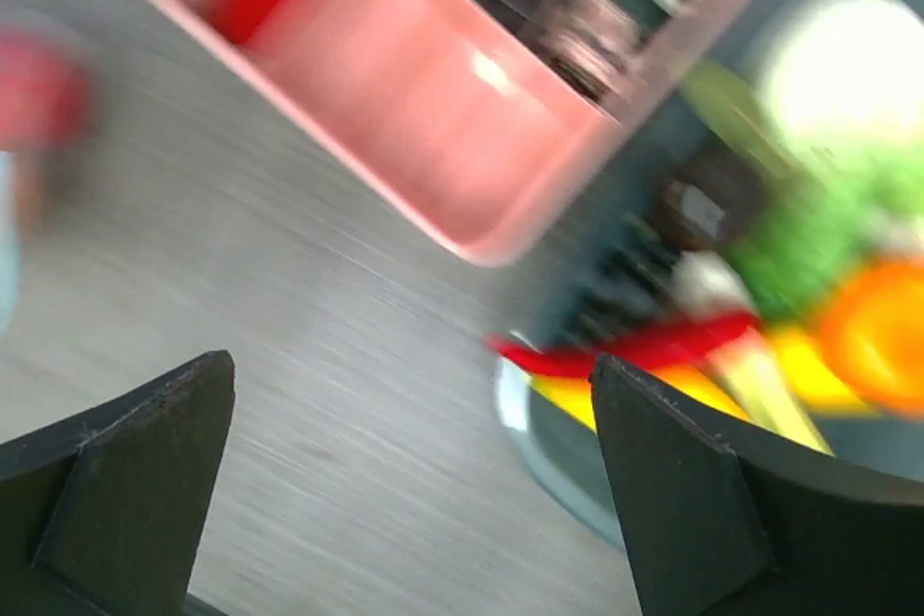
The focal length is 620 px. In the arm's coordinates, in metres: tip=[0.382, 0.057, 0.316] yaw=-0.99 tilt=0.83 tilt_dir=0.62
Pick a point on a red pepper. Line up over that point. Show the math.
Red pepper: at (683, 341)
Going straight down, the gripper lands at: (431, 300)
Gap right in the image ~ 0.151 m
Gap up in the image ~ -0.018 m
Image right, in the arm's axes = (cos(yaw), sin(yaw)) = (cos(-0.99), sin(-0.99)) = (0.549, -0.836)
Image up, in the arm's axes = (-sin(yaw), cos(yaw)) = (0.836, 0.549)
Move = gap right * image right + gap up * image up = 0.151 * (0.549, -0.836) + (-0.018) * (0.836, 0.549) = (0.068, -0.136) m
Goal = tip + move = (0.382, 0.057) + (0.068, -0.136) = (0.450, -0.079) m
Distance to move = sqrt(0.068**2 + (-0.136)**2) = 0.152 m
Lined up to begin with (within 0.02 m)? 0.152 >= 0.02, so no
